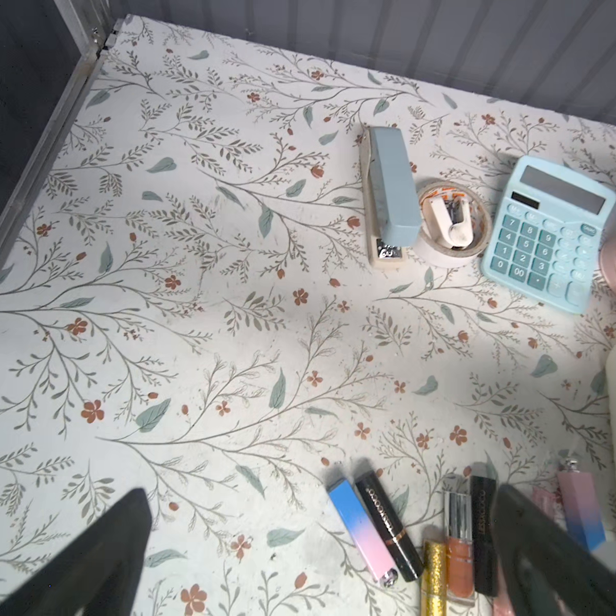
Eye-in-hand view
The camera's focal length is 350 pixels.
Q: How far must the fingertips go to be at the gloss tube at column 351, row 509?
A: 21.0 centimeters.
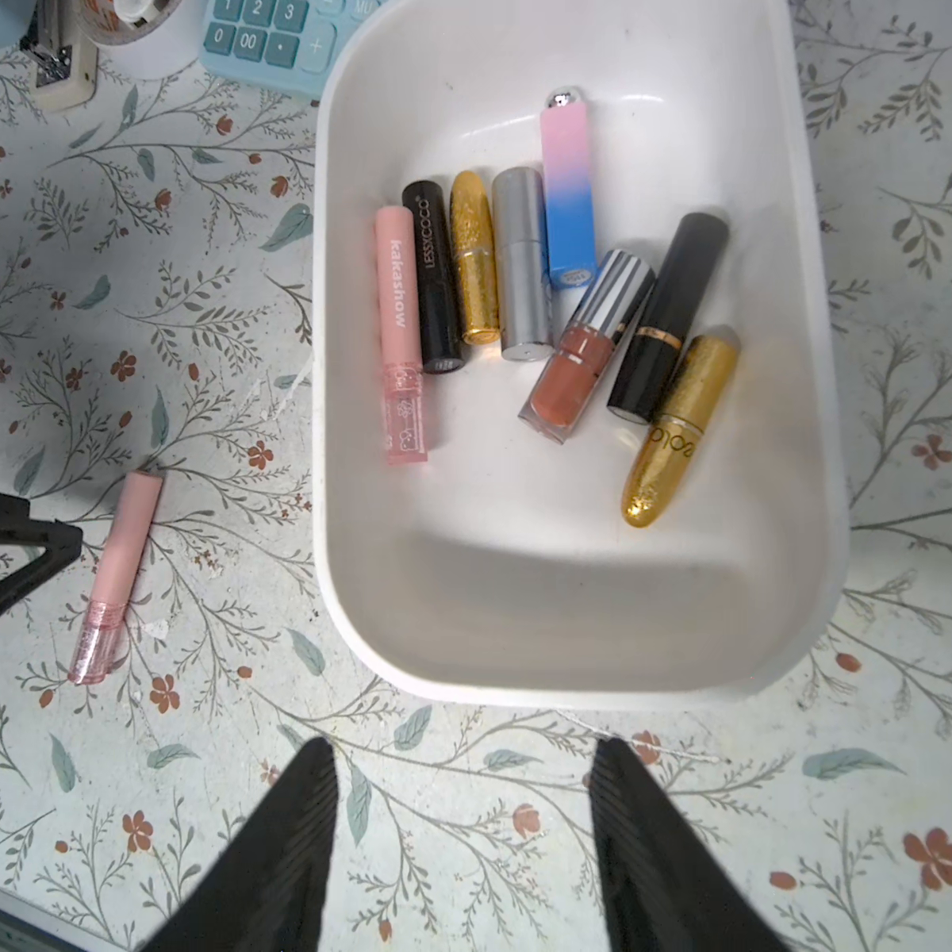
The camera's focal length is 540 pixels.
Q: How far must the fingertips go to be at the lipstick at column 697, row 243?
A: 20.0 centimeters.
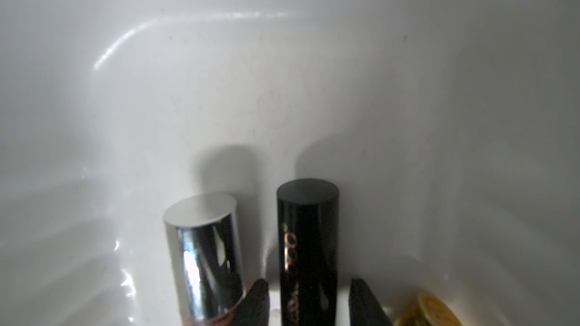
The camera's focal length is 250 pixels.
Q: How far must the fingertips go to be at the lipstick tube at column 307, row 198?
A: 4.4 centimeters.
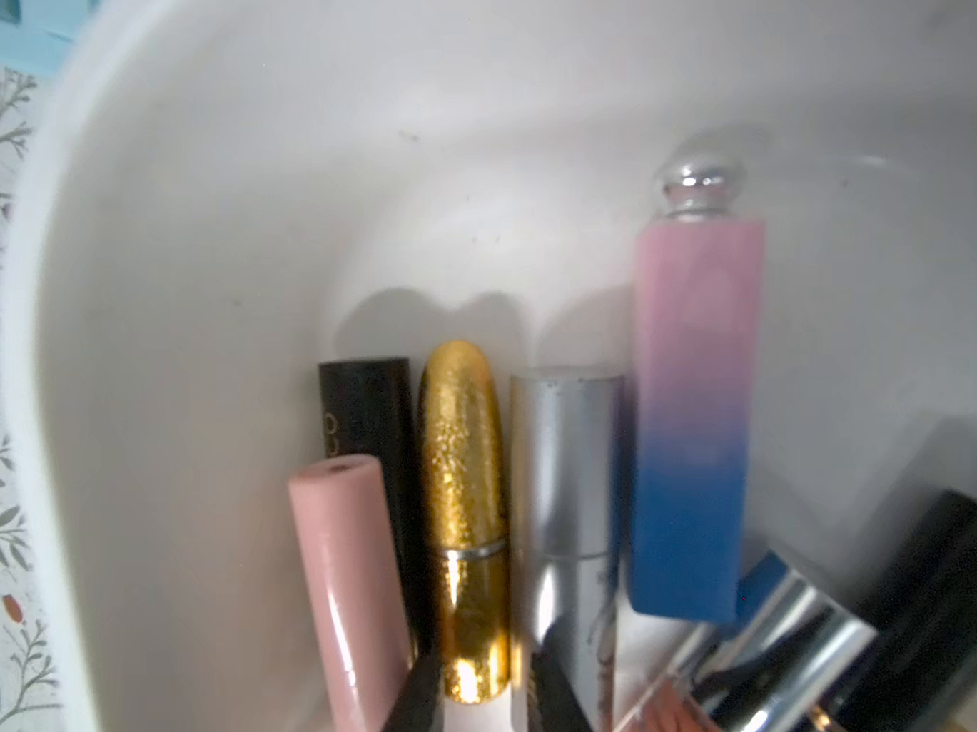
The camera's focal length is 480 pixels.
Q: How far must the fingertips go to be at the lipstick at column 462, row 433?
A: 4.6 centimeters.
